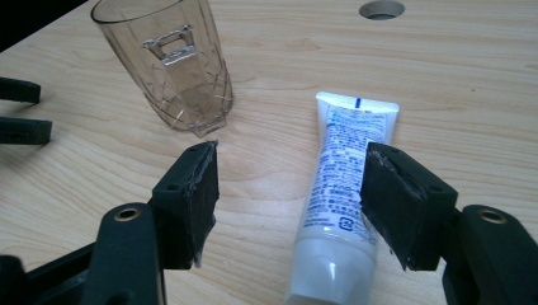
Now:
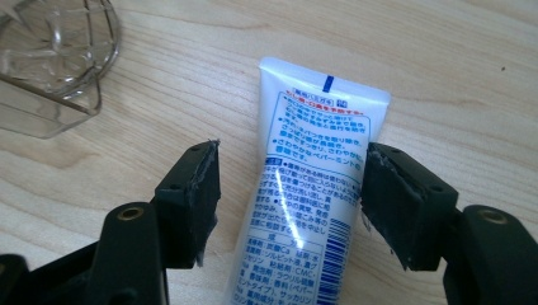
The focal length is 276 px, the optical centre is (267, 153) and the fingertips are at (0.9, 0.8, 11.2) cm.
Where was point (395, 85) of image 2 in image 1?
[402, 105]
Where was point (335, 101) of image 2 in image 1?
[363, 111]
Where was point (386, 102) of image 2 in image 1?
[396, 109]
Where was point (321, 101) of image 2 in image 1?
[355, 112]
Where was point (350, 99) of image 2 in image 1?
[373, 109]
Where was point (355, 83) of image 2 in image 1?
[375, 100]
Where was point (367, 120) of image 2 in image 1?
[385, 120]
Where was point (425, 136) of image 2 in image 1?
[427, 127]
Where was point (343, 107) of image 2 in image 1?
[368, 114]
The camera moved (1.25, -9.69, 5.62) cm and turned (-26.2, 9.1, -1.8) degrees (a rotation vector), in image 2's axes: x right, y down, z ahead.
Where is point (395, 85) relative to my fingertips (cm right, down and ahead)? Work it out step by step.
Match in image 1: (402, 105)
Lens distortion: small
Corrected for the turn = (402, 105) rotated by (26.2, -9.1, 1.8) degrees = (375, -34)
Disparity in y = -34 − 85 = -119 px
Pixels from centre = -34 − 153 = -187 px
Depth = (focal length × move down − pixels from centre × move ahead) ÷ disparity = (276 × (-9.69) − (-187) × 5.62) ÷ (-119) = (-2674.44 − (-1050.94)) ÷ (-119) = -1623.5 ÷ (-119) = 13.6 cm
Right of the camera = (x − centre x) × depth ÷ focal length = (395 − 267) × 13.6 ÷ 276 = 6.3 cm
Down from the camera = (y − centre y) × depth ÷ focal length = (85 − 153) × 13.6 ÷ 276 = -3.4 cm
From the fingertips = (right, down, depth) − fingertips = (6.3, -3.4, 13.6) − (0.9, 0.8, 11.2) = (5.4, -4.2, 2.4) cm
Is that point where the fingertips would close? no
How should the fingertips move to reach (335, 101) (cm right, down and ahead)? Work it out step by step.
Match in image 1: (363, 111)
Lens distortion: small
Corrected for the turn = (363, 111) rotated by (26.2, -9.1, 1.8) degrees = (333, -30)
Disparity in y = -30 − 101 = -131 px
Pixels from centre = -30 − 153 = -183 px
Depth = (focal length × move down − pixels from centre × move ahead) ÷ disparity = (276 × (-9.69) − (-183) × 5.62) ÷ (-131) = (-2674.44 − (-1028.46)) ÷ (-131) = -1645.98 ÷ (-131) = 12.6 cm
Right of the camera = (x − centre x) × depth ÷ focal length = (335 − 267) × 12.6 ÷ 276 = 3.1 cm
Down from the camera = (y − centre y) × depth ÷ focal length = (101 − 153) × 12.6 ÷ 276 = -2.4 cm
From the fingertips = (right, down, depth) − fingertips = (3.1, -2.4, 12.6) − (0.9, 0.8, 11.2) = (2.2, -3.2, 1.4) cm
Is that point where the fingertips would close? no
